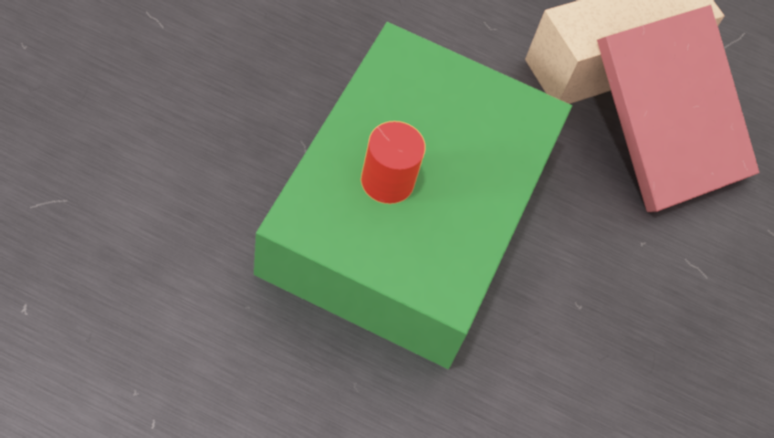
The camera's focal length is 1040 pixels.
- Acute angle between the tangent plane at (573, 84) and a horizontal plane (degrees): 90 deg
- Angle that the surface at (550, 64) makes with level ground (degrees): 90 deg
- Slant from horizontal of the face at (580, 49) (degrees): 0 deg
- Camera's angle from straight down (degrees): 30 deg
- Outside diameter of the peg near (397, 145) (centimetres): 2.3 cm
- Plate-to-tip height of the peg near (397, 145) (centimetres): 2.7 cm
